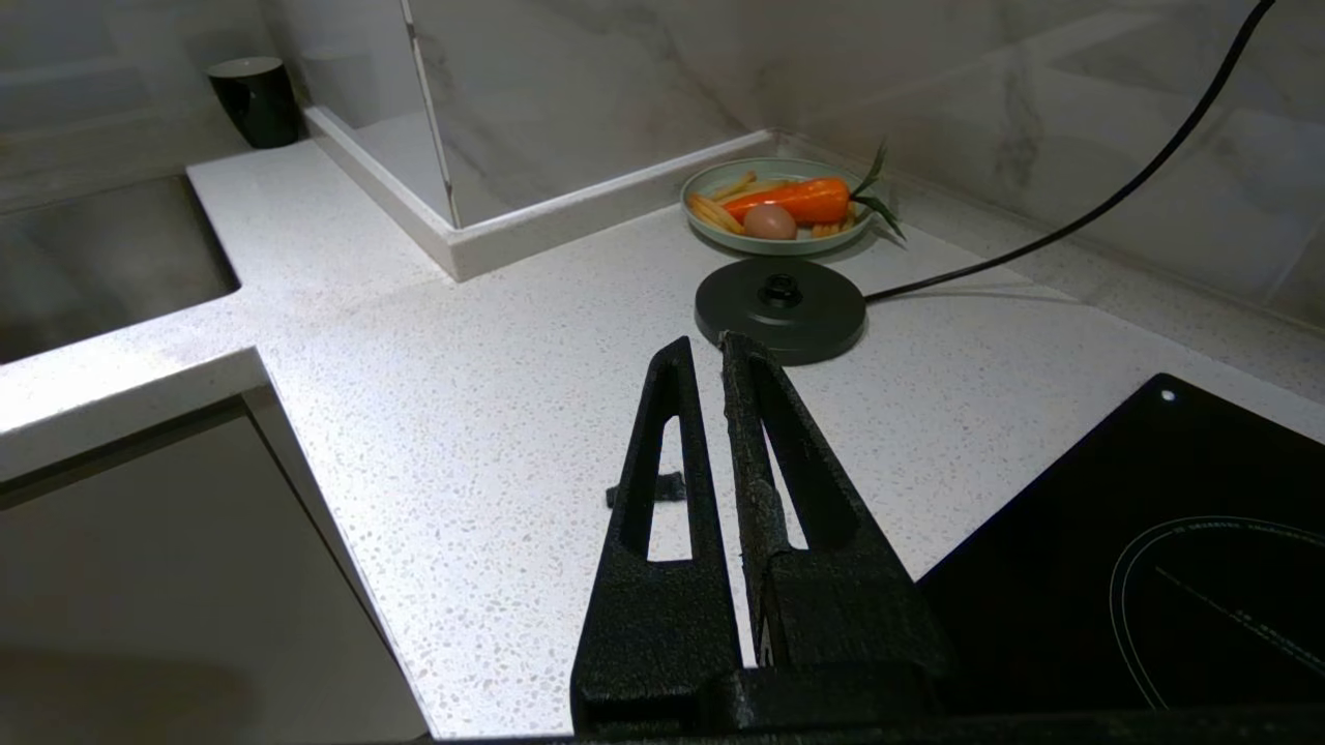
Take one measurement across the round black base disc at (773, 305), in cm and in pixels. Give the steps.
Physical size ≈ 14.0 cm
Opposite edges: (701, 284), (862, 333)
Apparent size = √((862 - 701)² + (333 - 284)²) = 168 px
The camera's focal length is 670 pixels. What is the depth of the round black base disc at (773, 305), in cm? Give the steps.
Depth = focal length · physical size / apparent size = 670 · 14.0 / 168 = 55.8 cm
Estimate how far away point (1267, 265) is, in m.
0.482
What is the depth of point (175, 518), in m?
0.591
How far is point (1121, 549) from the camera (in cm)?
36.8
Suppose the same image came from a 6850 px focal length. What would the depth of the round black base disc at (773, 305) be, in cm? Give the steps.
Depth = focal length · physical size / apparent size = 6850 · 14.0 / 168 = 570.8 cm
